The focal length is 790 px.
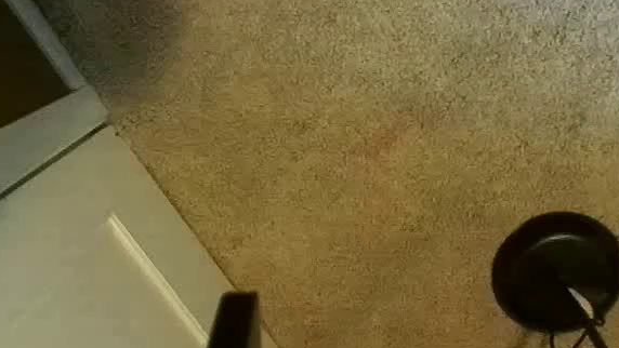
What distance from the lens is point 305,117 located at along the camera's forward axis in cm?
116.8

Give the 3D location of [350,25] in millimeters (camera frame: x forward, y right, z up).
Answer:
(1124, 57, 207)

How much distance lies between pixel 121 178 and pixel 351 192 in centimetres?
33.5

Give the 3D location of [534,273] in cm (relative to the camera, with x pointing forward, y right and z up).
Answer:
(117.6, 33.6, -15.1)

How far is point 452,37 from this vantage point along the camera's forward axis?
1.116m

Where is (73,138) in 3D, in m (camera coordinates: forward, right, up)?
(1.064, -0.313, 0.045)

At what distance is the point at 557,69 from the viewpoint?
1115 millimetres

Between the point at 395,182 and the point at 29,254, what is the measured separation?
0.547m

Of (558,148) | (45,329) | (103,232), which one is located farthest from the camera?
(558,148)

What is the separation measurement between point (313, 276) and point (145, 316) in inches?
12.96

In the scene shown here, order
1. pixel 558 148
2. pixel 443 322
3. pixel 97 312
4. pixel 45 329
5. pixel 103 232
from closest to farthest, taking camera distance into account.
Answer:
pixel 45 329, pixel 97 312, pixel 103 232, pixel 558 148, pixel 443 322

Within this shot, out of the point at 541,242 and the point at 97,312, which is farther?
the point at 541,242

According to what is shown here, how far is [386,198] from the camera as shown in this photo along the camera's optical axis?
3.914 ft

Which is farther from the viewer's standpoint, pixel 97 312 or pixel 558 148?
pixel 558 148

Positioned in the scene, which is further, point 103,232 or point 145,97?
point 145,97

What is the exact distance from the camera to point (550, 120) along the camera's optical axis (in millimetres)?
1135

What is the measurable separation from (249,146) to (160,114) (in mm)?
139

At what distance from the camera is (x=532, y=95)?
1.128 meters

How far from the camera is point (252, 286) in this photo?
1.256 m

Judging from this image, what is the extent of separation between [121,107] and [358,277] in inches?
17.39

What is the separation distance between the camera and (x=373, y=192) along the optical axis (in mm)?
1193

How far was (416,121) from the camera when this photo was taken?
3.790 feet

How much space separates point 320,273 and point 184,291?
23.3cm
